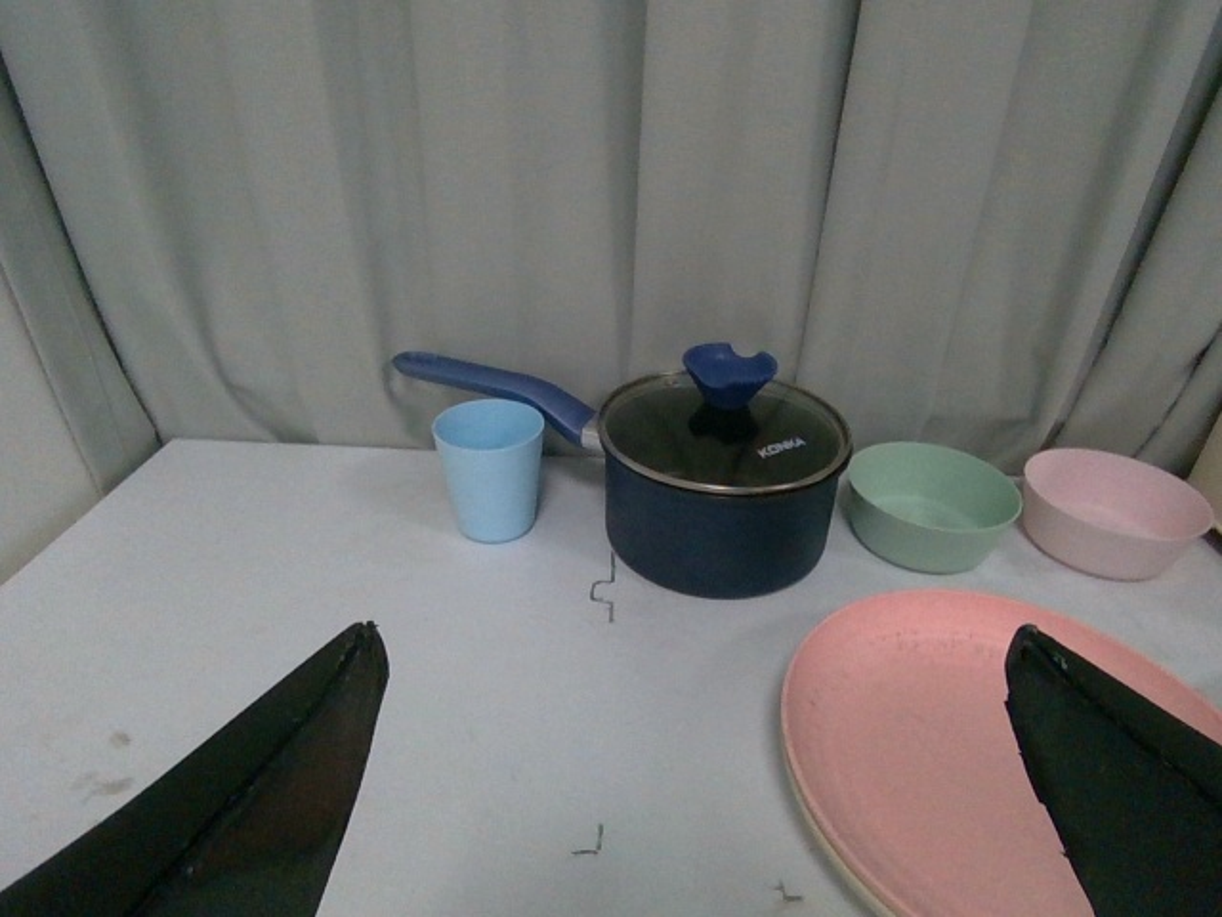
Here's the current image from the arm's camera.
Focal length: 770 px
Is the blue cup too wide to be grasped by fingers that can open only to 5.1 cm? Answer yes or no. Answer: yes
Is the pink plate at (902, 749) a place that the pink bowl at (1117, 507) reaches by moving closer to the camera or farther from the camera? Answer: closer
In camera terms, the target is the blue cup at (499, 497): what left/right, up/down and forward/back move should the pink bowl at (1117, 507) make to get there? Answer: left: 47.1 cm, then up: 1.0 cm, then back: 6.3 cm
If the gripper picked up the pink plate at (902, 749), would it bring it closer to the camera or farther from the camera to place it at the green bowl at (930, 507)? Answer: farther
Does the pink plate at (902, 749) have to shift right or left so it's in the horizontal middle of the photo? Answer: left
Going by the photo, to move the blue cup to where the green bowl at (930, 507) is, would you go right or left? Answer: right
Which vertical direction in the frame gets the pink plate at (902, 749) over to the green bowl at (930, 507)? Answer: up
